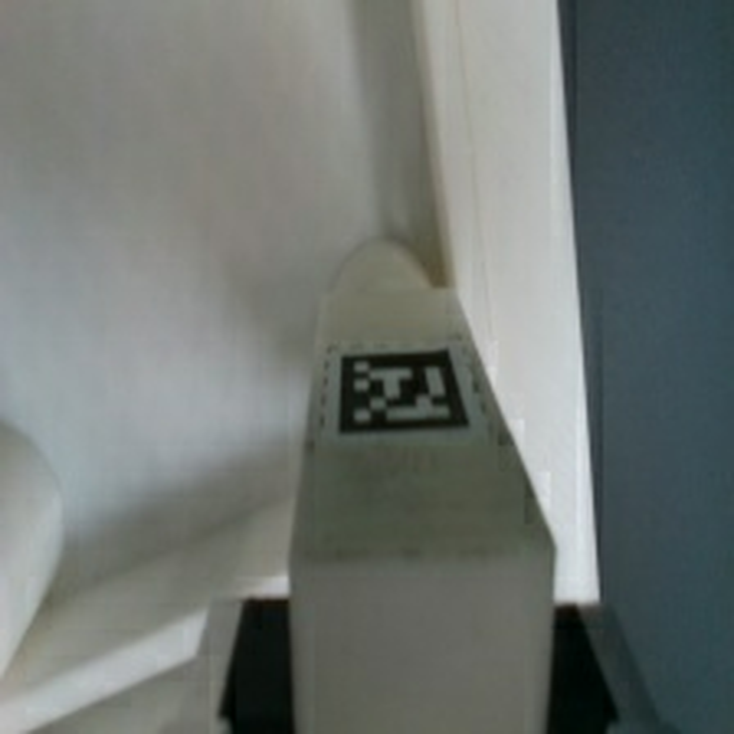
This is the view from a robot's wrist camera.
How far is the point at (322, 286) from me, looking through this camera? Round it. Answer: 0.15m
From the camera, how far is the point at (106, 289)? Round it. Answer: 0.14m
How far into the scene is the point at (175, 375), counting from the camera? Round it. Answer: 0.15m
